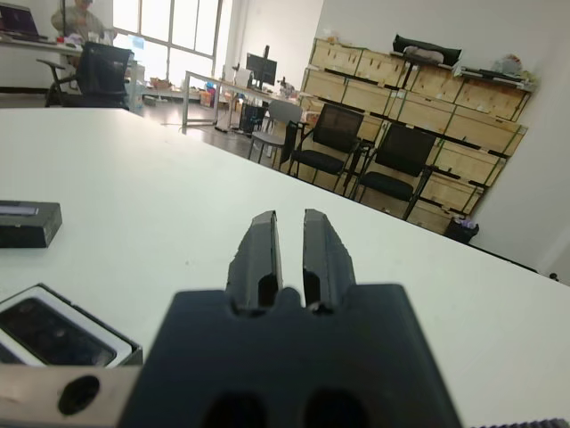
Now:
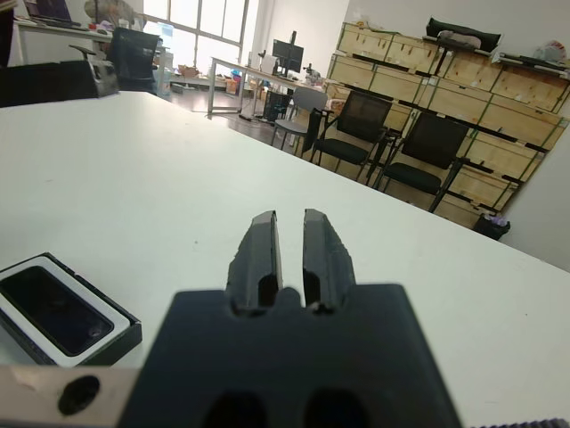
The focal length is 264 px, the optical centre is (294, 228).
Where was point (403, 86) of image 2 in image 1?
[373, 98]
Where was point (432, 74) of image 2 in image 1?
[400, 87]
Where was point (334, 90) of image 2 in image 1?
[308, 103]
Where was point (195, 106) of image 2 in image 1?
[169, 119]
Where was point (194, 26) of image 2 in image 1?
[166, 39]
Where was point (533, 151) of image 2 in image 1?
[495, 157]
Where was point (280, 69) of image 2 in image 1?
[254, 82]
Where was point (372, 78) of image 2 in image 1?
[344, 91]
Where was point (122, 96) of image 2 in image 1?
[95, 112]
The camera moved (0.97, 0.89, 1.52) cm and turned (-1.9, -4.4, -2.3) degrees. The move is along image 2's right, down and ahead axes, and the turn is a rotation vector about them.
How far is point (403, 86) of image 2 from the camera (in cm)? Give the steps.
Match in image 1: (373, 98)
Lens distortion: small
Corrected for the turn = (373, 98) rotated by (1.9, 4.4, 2.3) degrees = (403, 87)
Shift in y = 87 − 86 = 1 px, too small to triangulate
Depth ≈ 256.0 cm
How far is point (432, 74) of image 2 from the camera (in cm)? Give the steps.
Match in image 1: (400, 87)
Lens distortion: small
Corrected for the turn = (400, 87) rotated by (1.9, 4.4, 2.3) degrees = (433, 75)
Shift in x = 433 − 432 = 1 px, too small to triangulate
Depth ≈ 239.4 cm
